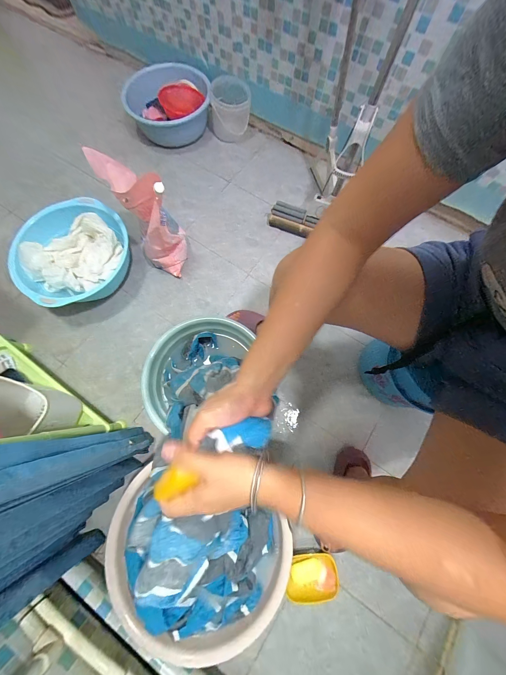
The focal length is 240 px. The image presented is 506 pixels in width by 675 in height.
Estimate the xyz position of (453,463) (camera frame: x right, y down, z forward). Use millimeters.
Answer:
(313, 197, 374)

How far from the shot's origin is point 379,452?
27.79 inches

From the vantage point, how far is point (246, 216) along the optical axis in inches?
37.79

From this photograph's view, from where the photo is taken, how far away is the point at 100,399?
0.740 meters

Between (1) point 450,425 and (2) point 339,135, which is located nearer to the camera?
(1) point 450,425

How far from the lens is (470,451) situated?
37.4cm

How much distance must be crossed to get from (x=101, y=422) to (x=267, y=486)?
58.3 centimetres

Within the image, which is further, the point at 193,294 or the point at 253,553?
the point at 193,294

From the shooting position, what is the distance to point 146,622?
0.469 m

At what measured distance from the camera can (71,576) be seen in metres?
0.537

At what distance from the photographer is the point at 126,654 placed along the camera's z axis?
1.707 ft

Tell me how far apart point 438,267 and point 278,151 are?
3.188ft

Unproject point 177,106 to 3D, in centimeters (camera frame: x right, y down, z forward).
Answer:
(-32.2, -98.6, 102.8)

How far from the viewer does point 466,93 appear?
0.157 m

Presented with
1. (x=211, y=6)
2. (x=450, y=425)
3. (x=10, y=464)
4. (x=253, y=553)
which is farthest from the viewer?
(x=211, y=6)

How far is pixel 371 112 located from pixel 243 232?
0.489 m

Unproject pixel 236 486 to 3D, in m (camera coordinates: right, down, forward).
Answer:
(-0.017, 0.154, 0.248)

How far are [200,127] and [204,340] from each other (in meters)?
0.925

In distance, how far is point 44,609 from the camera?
1.533 feet

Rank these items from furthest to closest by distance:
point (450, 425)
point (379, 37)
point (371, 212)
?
point (379, 37)
point (450, 425)
point (371, 212)

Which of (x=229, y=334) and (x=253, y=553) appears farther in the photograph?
(x=229, y=334)

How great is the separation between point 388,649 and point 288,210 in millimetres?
1249

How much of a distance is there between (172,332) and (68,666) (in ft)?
2.188
